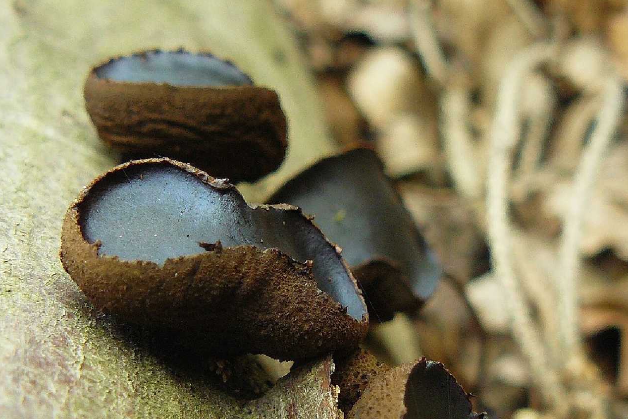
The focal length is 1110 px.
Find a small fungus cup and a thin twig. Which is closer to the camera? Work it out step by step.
Small fungus cup: at (188, 113), depth ≈ 11.4 cm
Thin twig: at (501, 220), depth ≈ 16.4 cm
Comparison: 11.4 < 16.4
Closer: small fungus cup
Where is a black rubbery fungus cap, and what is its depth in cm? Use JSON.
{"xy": [210, 265], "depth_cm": 9.5}
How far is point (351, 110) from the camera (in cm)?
20.8
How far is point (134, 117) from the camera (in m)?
0.12
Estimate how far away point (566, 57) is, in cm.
20.0
